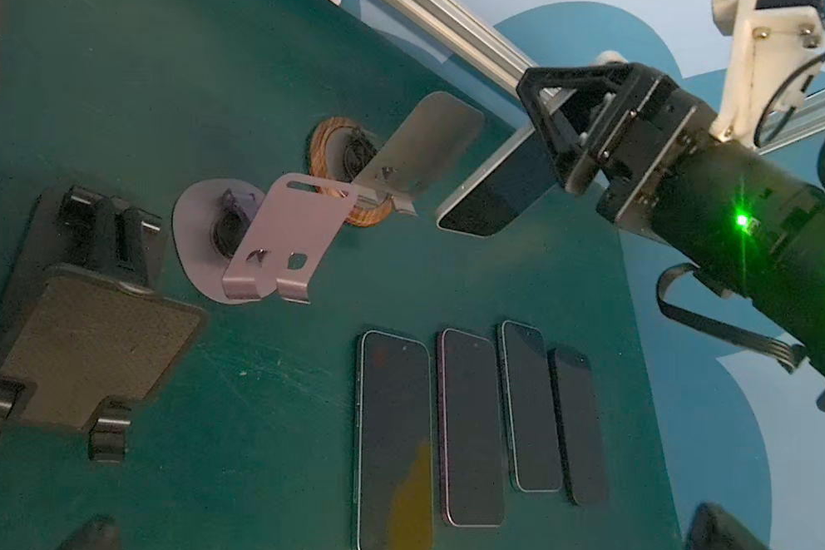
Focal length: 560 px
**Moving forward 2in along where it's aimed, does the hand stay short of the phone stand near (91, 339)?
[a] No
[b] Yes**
[b] Yes

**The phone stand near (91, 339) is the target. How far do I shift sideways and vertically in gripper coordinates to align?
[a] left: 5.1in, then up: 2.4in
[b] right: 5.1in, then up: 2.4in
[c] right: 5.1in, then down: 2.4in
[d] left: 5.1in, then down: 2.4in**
[d] left: 5.1in, then down: 2.4in

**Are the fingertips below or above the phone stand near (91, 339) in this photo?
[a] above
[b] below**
[b] below

